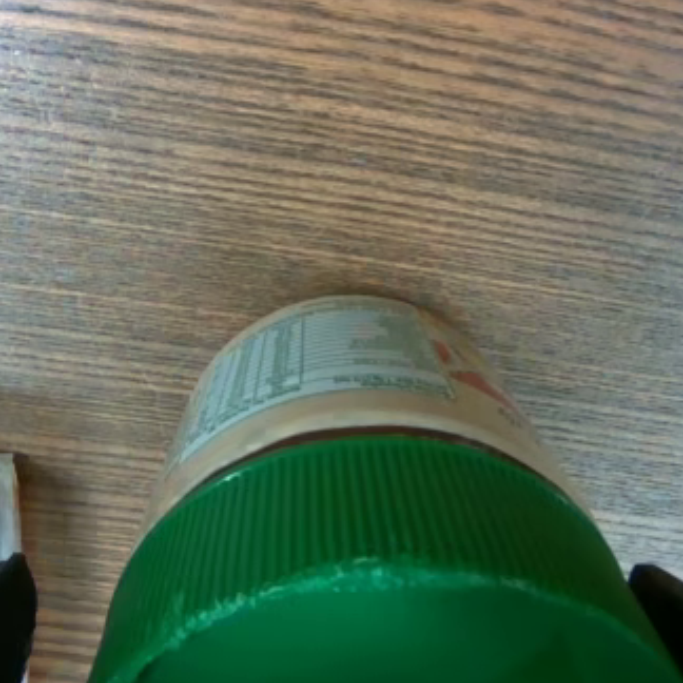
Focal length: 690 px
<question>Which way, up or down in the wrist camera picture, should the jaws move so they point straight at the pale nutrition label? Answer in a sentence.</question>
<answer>That's a move up.</answer>
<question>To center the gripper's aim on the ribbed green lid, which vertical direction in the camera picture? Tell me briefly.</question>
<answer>Up, in the camera frame.</answer>
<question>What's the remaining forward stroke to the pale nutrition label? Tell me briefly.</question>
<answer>2.8 centimeters more.</answer>
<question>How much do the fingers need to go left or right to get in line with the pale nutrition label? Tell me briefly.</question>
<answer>Estimate: 0.5 centimeters right.</answer>
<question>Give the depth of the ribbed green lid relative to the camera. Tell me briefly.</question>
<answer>About 6.1 centimeters from the camera.</answer>
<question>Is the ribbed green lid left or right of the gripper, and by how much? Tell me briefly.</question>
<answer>Estimate: 0.4 centimeters right.</answer>
